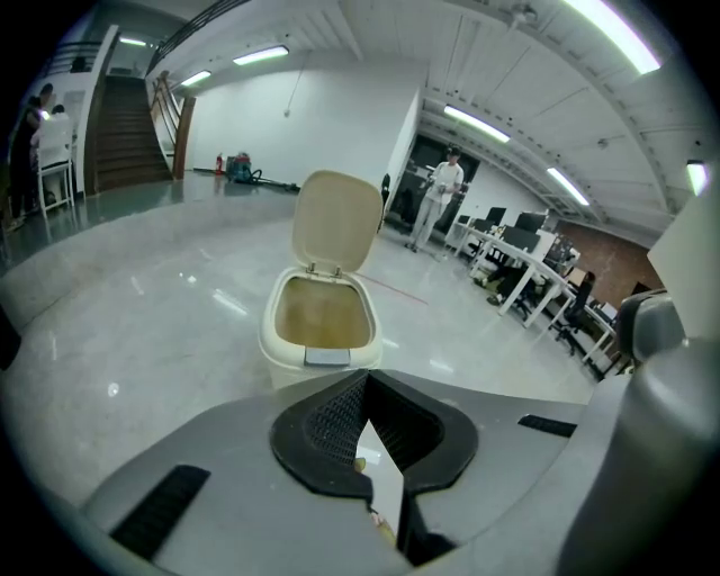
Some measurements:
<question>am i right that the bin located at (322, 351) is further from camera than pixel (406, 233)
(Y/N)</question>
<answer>N</answer>
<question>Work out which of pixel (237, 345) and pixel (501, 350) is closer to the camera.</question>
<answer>pixel (237, 345)</answer>
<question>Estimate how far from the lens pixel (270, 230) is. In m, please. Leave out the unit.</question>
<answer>1.53</answer>
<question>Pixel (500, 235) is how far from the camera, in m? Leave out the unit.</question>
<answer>2.00</answer>
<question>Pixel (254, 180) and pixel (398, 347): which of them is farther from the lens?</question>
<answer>pixel (254, 180)</answer>
